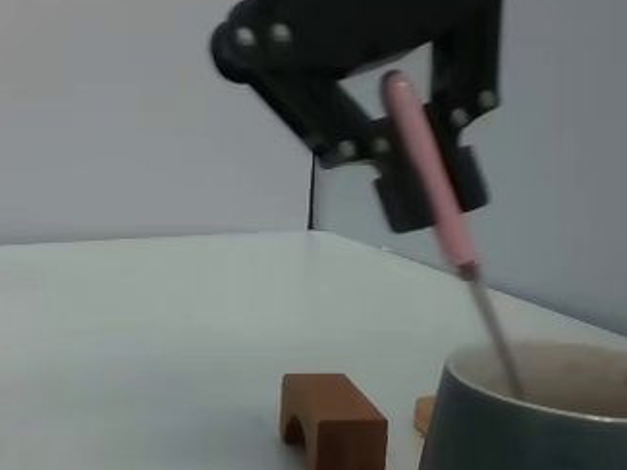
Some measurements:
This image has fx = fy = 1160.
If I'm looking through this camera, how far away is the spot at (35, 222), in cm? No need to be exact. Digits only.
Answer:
90
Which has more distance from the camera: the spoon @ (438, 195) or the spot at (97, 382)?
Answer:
spot at (97, 382)
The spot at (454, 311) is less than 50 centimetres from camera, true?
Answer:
no
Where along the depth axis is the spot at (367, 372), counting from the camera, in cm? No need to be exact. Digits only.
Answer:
63
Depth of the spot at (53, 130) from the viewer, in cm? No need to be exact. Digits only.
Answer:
89
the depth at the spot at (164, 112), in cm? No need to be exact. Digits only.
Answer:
93
